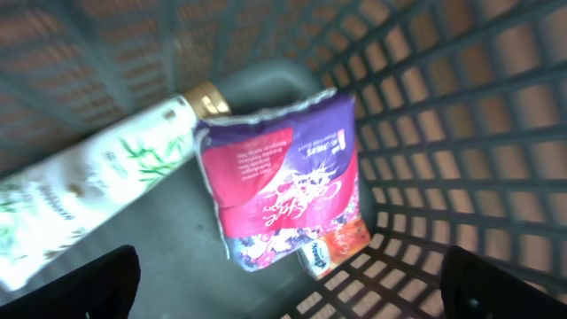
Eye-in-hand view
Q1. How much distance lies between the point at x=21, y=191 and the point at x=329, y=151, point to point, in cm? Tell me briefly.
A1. Close to 23.4cm.

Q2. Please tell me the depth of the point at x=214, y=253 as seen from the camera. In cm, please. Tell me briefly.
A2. Estimated at 27.6cm.

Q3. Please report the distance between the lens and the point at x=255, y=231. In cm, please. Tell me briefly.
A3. Close to 22.1cm.

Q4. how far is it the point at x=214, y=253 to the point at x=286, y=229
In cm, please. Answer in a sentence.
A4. They're about 8.7cm apart.

